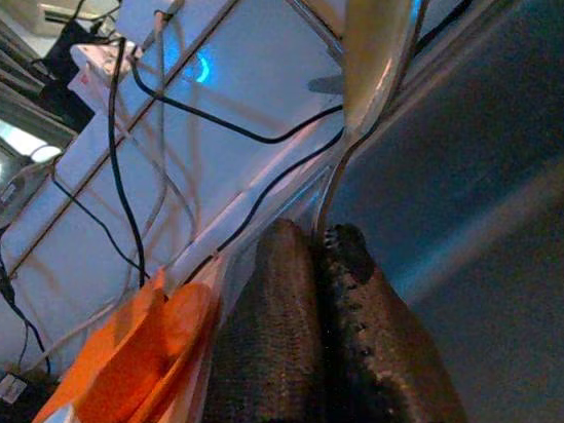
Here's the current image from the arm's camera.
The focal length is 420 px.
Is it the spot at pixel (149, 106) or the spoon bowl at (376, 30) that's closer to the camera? spoon bowl at (376, 30)
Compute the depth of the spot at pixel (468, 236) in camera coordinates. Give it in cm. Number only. 42
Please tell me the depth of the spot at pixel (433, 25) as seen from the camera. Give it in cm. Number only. 44
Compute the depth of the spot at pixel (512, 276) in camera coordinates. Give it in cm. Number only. 37
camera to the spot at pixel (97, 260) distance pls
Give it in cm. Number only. 55
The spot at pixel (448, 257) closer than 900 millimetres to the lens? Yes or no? Yes
